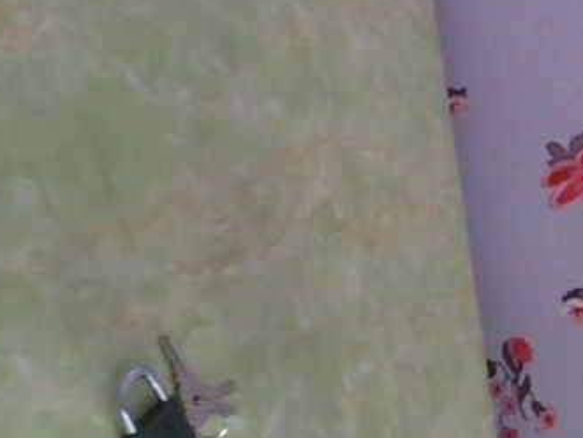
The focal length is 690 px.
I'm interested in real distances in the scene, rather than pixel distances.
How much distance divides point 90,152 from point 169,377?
0.359 ft

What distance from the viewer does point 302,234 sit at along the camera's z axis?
1.467 feet

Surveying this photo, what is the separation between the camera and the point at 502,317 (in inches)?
29.09

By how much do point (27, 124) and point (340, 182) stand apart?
253 mm

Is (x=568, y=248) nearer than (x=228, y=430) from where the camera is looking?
No

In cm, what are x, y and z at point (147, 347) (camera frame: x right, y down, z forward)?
(-6.5, 5.9, 32.4)

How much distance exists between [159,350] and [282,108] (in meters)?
0.192

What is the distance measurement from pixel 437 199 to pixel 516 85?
191 mm

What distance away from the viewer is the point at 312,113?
0.486m

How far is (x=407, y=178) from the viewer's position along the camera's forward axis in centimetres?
60.5

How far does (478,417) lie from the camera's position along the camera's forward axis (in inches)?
25.47

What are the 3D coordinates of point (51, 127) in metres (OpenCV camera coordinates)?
(-0.099, -0.038, 0.303)

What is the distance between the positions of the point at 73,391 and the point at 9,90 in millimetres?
123

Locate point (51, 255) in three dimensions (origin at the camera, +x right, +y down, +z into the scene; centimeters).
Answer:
(-9.6, 1.5, 29.1)

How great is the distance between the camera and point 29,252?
0.283m

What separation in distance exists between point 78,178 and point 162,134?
0.199ft

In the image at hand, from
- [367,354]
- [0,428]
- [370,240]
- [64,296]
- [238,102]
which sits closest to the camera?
[0,428]

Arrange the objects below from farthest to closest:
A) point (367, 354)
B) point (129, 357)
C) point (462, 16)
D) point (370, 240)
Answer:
point (462, 16) → point (370, 240) → point (367, 354) → point (129, 357)

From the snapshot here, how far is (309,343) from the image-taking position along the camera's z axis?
1.419ft

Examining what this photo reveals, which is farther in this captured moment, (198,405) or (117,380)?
(198,405)

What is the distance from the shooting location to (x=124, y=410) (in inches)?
11.92

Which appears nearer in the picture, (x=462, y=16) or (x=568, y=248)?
(x=568, y=248)

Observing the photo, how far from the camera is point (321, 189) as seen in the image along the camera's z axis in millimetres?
479
